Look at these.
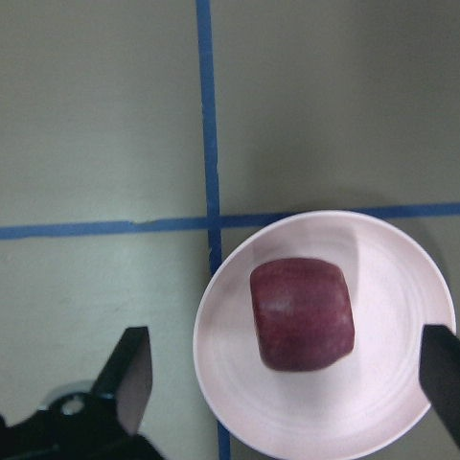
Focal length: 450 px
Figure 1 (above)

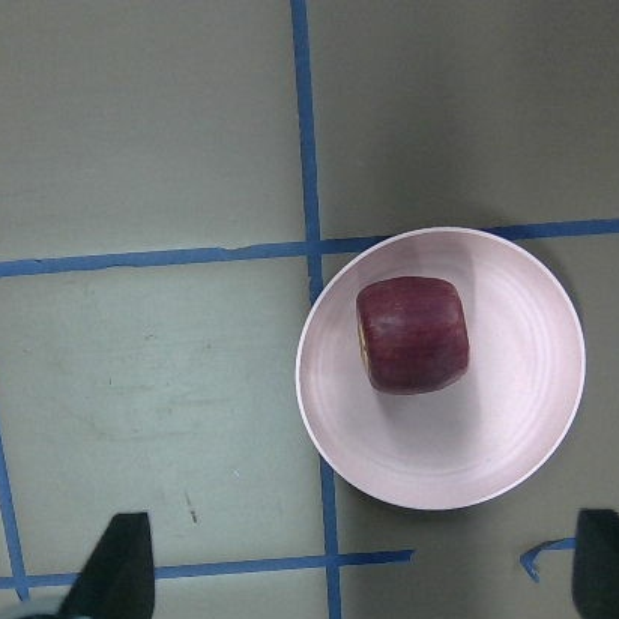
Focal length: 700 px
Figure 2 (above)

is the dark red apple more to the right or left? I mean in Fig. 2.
right
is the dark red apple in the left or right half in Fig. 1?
right
